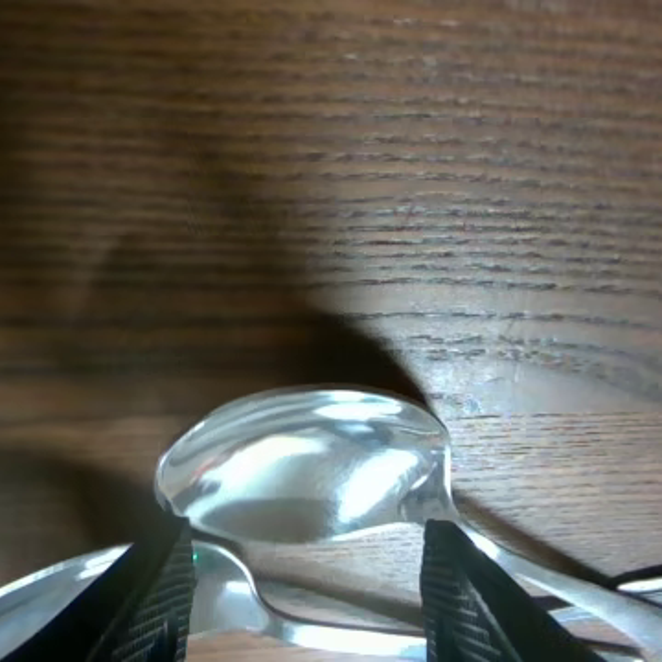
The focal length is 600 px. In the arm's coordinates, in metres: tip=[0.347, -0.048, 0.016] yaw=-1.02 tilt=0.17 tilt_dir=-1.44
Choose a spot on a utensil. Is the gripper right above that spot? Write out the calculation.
Utensil: at (311, 466)
Spot straight below the gripper: (282, 455)
Offset right in the image ≈ 0.006 m
Offset up in the image ≈ -0.002 m
Image right, in the arm's axes = (cos(yaw), sin(yaw)) = (cos(-1.02), sin(-1.02)) = (0.523, -0.852)
Image up, in the arm's axes = (-sin(yaw), cos(yaw)) = (0.852, 0.523)
Move = offset right × image right + offset up × image up = 0.006 × (0.523, -0.852) + (-0.002) × (0.852, 0.523) = (0.001, -0.006) m
Target = tip + move = (0.347, -0.048) + (0.001, -0.006) = (0.348, -0.054) m
Length of the move = √(0.001² + (-0.006)²) = 0.006 m
Lined up (within 0.02 m)? 0.006 < 0.02, so yes
